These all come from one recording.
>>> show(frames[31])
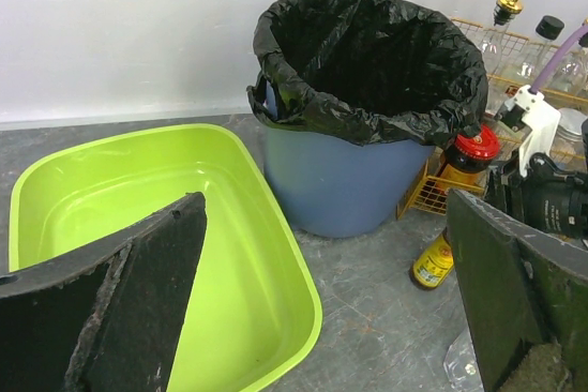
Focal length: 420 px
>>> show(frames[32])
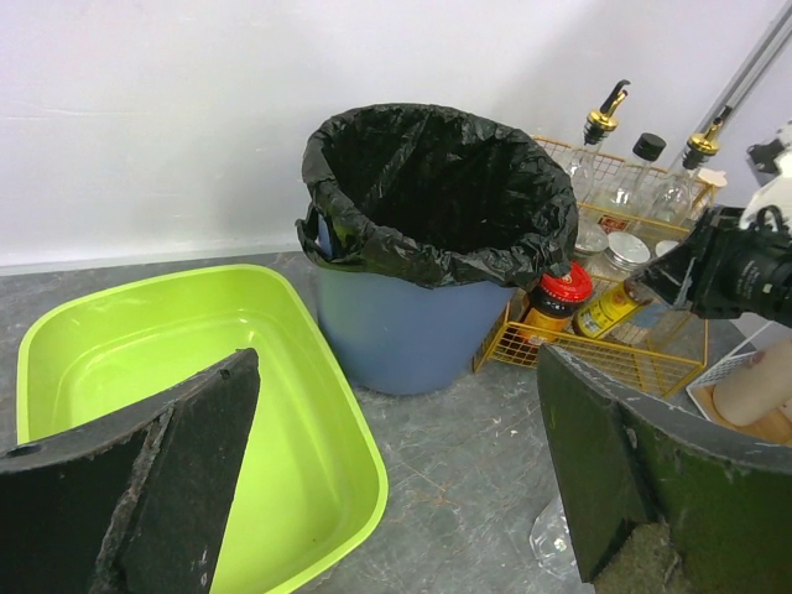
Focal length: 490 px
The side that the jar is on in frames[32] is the right.
